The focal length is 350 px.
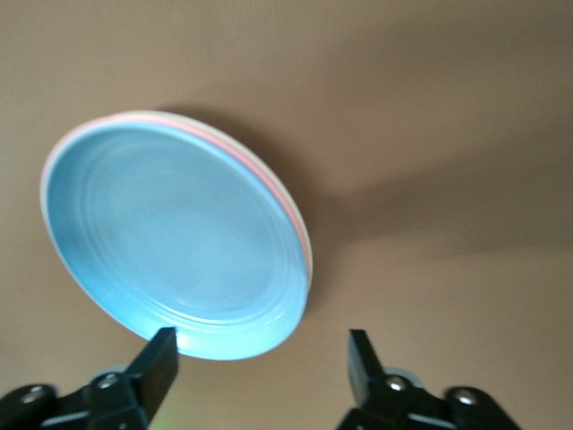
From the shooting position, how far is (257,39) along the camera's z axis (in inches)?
7.46

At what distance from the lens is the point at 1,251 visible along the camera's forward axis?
1.106ft

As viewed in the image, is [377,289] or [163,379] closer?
[163,379]

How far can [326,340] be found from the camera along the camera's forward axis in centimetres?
29.8

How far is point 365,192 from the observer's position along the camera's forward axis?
0.719 ft

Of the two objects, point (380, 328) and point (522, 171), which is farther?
point (380, 328)

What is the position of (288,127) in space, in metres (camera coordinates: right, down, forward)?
(0.000, -0.054, 0.210)

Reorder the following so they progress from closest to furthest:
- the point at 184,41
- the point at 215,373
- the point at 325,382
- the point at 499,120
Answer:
1. the point at 499,120
2. the point at 184,41
3. the point at 325,382
4. the point at 215,373

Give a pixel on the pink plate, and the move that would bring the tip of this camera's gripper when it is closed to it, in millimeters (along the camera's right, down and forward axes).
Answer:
[292, 214], offset (13, -61, 41)

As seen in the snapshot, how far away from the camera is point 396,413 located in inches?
3.71

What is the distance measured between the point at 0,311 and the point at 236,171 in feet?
1.26

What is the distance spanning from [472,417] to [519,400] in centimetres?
24.7

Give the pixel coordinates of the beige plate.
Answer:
(135,114)

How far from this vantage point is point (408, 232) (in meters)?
0.23

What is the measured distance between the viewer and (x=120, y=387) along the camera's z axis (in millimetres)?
107

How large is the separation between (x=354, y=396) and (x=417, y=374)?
18.3 centimetres

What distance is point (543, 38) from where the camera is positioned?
0.16 m

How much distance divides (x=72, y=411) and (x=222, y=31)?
18.6 cm

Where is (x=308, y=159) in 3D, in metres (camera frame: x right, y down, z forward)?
(0.012, -0.036, 0.217)
